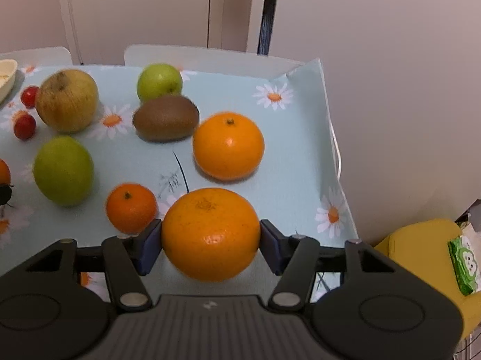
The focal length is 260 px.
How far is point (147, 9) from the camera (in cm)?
109.4
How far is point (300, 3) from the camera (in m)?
0.324
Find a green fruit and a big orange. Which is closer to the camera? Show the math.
Green fruit: pixel (63, 166), depth ≈ 17.8 cm
Big orange: pixel (210, 231), depth ≈ 11.7 cm
Compare the depths: 11.7 < 17.8
Answer: big orange
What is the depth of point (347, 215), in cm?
17.9
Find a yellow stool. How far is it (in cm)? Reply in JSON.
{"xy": [417, 246], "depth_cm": 51.3}
